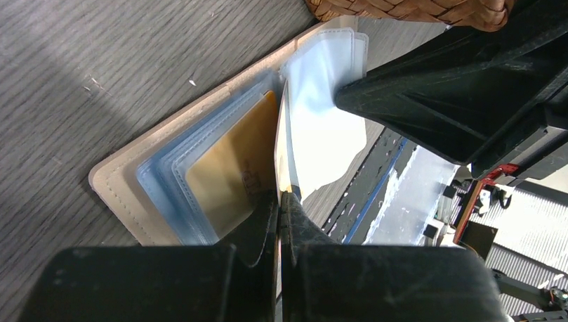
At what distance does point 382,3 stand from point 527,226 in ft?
14.150

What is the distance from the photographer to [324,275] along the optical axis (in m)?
0.032

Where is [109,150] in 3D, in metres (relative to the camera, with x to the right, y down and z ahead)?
(-0.055, -0.003, 0.095)

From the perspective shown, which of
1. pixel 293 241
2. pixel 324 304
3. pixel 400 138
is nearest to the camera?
pixel 324 304

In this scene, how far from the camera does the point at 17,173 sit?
79mm

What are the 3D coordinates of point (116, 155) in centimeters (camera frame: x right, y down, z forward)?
(-5.4, -0.2, 9.6)

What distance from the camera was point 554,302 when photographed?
786 mm

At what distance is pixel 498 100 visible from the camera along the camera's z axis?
0.139 meters

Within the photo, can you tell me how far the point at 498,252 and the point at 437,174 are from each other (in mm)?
3649

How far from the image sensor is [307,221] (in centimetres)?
10.3

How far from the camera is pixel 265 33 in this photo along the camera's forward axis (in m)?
0.129

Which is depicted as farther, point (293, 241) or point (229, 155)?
point (229, 155)

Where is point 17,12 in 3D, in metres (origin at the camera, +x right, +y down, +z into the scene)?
(-0.061, -0.034, 0.069)

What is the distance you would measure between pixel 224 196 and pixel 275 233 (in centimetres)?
4.0

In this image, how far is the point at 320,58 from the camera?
0.153 metres

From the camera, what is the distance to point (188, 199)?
0.378 feet

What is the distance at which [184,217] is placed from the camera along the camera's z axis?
0.385ft

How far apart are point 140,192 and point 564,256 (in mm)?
4414

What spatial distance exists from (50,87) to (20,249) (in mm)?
47

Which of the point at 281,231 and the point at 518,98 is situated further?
the point at 518,98

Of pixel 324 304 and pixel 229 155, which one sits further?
pixel 229 155

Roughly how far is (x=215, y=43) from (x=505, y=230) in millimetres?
4237

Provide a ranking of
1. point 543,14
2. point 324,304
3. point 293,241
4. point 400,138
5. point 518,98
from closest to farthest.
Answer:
point 324,304, point 293,241, point 543,14, point 518,98, point 400,138
